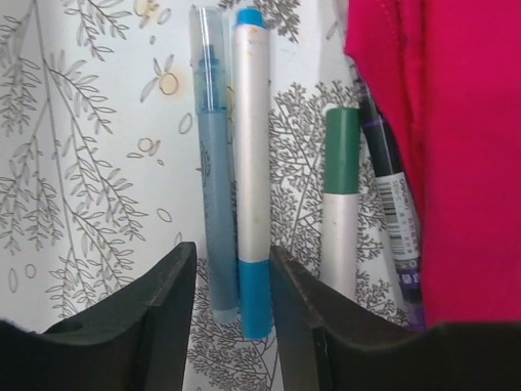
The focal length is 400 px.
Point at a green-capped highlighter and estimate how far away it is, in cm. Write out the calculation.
Pixel: (338, 228)
Edges: (323, 203), (358, 204)
Apparent size = √((358 − 323)² + (204 − 203)²) = 35 px
Real size ≈ 1.2 cm
Depth = focal length × real size ÷ apparent size = 400 × 1.2 ÷ 35 = 13.7 cm
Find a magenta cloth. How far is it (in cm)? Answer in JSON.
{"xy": [459, 44], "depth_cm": 12.1}
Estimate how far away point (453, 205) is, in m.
0.126
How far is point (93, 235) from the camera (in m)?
0.177
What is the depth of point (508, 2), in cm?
11.8
